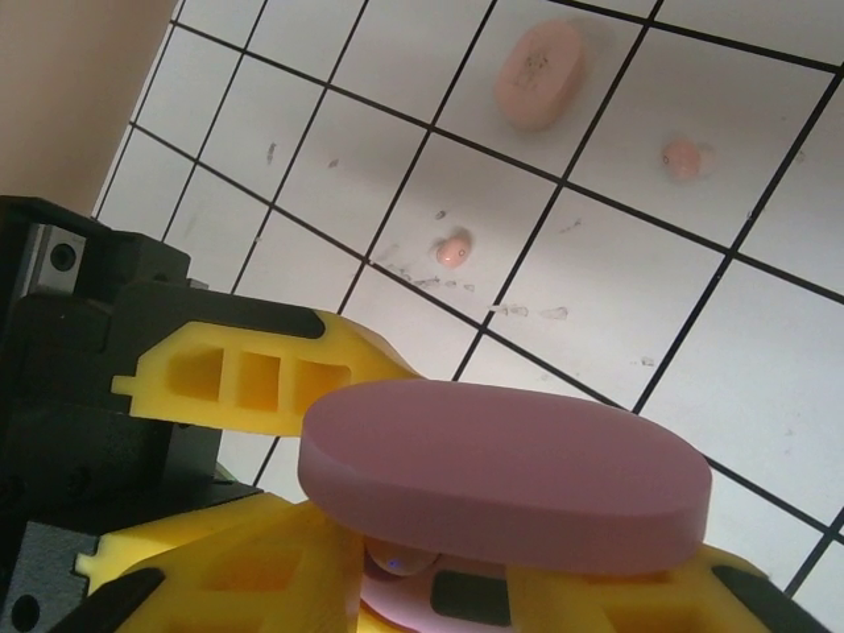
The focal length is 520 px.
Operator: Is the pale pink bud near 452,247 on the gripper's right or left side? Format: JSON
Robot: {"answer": "right"}
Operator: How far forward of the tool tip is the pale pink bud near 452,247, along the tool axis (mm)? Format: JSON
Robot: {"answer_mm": 245}
